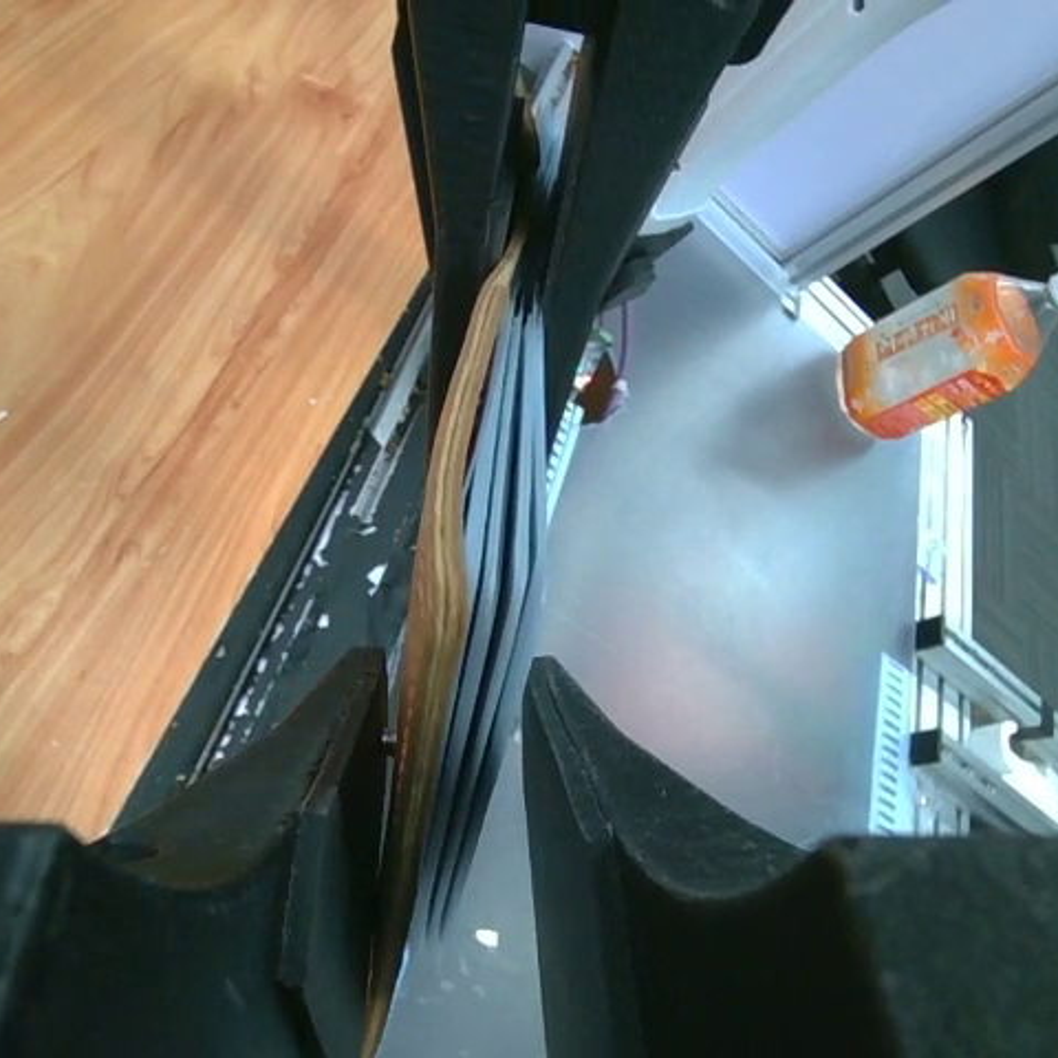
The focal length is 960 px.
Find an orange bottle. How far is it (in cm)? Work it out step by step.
Location: (944, 358)
Edges: (938, 290), (995, 397)
Span in the image = √((995 - 938)² + (397 - 290)²) = 121 px
True span ≈ 10.1 cm
Distance = focal length × true span / span in the image = 960 × 10.1 / 121 = 80.1 cm
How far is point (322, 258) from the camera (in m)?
0.57
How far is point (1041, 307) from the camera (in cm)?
76.3
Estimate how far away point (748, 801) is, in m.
0.63
